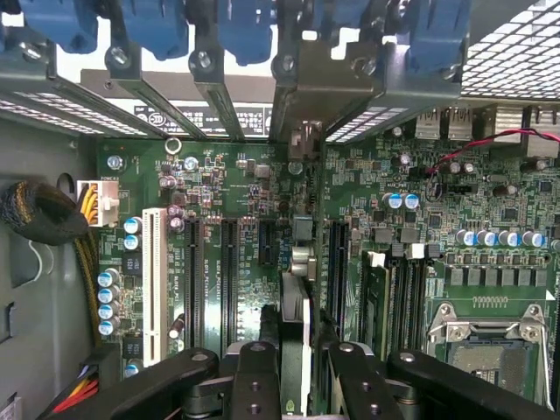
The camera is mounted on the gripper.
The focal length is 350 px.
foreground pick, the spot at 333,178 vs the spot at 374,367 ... spot at 374,367
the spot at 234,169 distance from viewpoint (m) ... 0.193
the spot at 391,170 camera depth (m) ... 0.198
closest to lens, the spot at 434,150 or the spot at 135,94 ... spot at 135,94
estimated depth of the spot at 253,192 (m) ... 0.195
